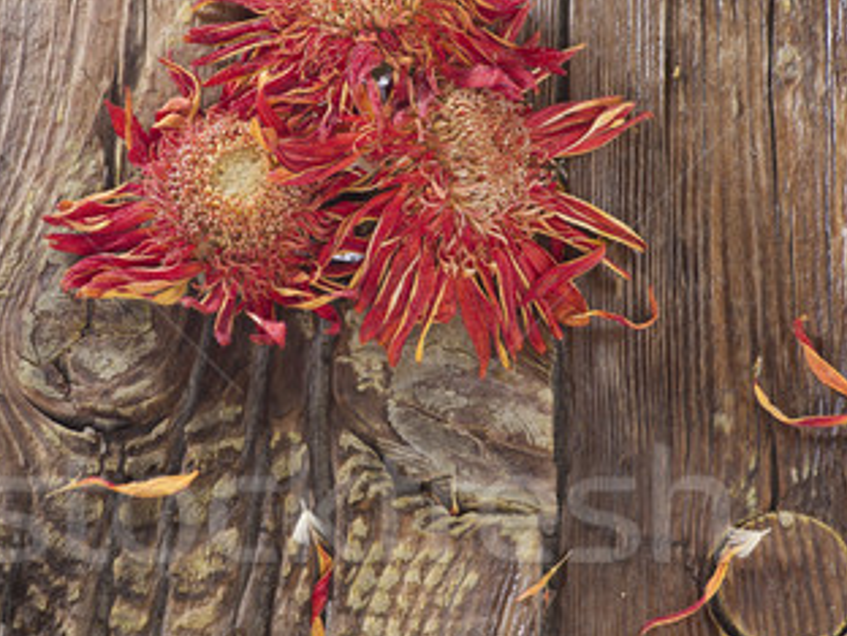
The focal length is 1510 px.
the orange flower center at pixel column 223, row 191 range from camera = 0.362 m
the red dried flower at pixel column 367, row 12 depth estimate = 0.358 m
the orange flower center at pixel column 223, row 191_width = 0.036 m
